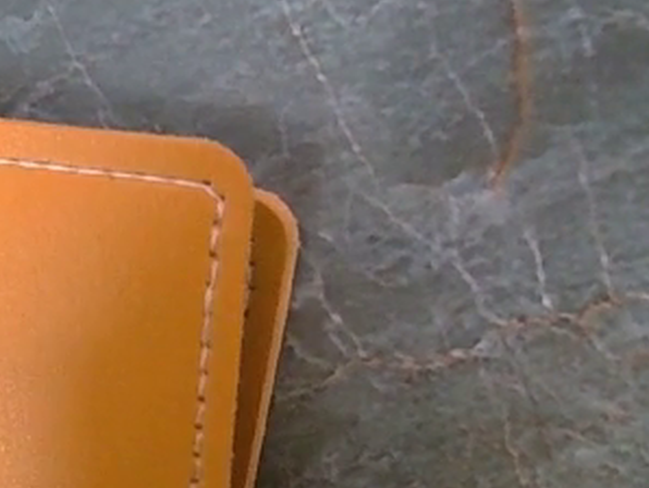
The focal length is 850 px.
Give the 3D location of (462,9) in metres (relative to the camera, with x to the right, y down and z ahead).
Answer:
(0.012, -0.021, 0.081)

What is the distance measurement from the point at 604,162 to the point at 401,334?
0.084 ft

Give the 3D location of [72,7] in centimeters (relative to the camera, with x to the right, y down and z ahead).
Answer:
(-2.7, -2.5, 9.0)

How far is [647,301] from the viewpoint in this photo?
0.273 feet

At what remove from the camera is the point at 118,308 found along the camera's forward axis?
0.257 ft

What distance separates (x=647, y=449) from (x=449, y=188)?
3.3 centimetres

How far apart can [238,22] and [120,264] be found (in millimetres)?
27

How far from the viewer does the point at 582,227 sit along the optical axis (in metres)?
0.083

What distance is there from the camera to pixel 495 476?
0.090 meters

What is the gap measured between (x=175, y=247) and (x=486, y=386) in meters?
0.036

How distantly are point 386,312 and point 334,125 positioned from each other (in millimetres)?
20

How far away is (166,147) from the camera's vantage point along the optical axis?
0.076 metres

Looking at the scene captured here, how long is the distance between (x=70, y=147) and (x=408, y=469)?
4.9 cm

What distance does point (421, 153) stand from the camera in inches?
3.34

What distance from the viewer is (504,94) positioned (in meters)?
0.082

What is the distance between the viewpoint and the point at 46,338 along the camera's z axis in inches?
3.14

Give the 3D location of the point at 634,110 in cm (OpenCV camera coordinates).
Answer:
(2.7, -1.2, 8.0)

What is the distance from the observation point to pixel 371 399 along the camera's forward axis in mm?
92
